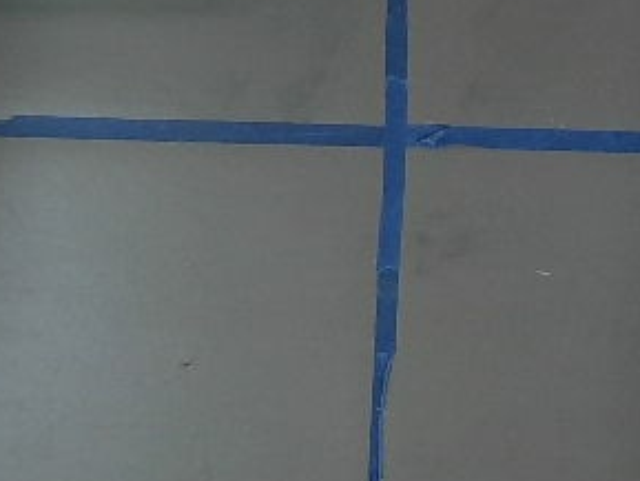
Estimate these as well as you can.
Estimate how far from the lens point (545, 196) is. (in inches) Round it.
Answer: Approximately 19 in.
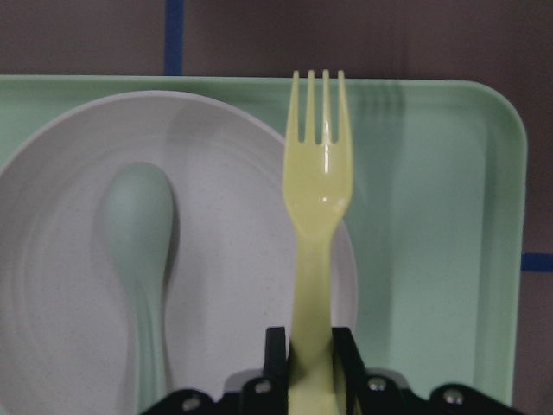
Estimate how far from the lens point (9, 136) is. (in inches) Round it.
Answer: Approximately 9 in.
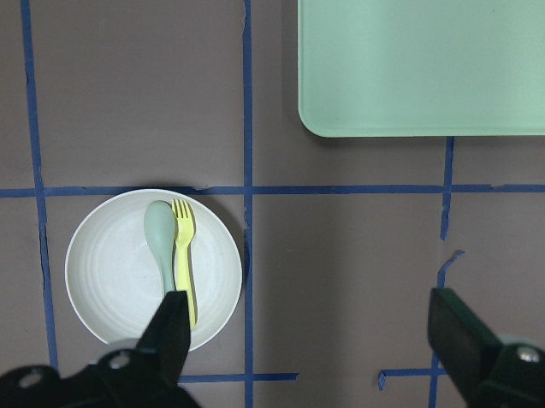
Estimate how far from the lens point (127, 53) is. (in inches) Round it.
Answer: Approximately 18 in.
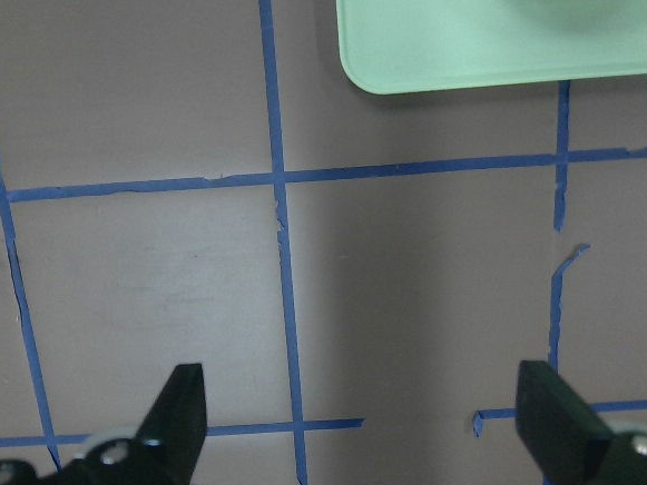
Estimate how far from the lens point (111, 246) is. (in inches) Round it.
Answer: Approximately 18 in.
